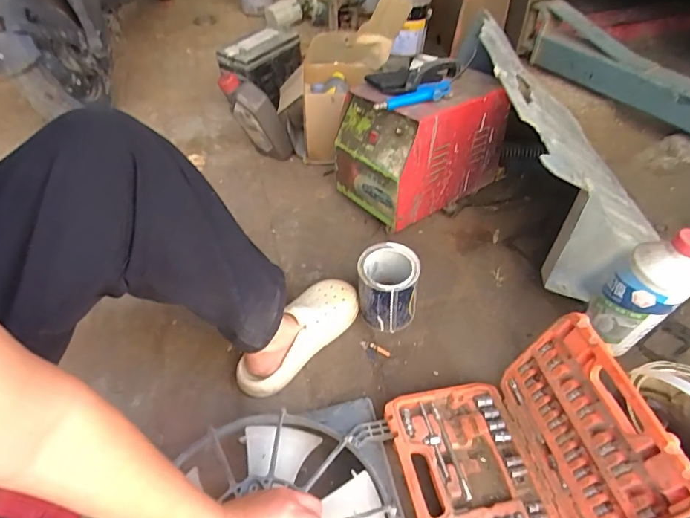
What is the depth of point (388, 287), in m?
0.751
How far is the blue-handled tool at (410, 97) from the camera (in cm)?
85.7
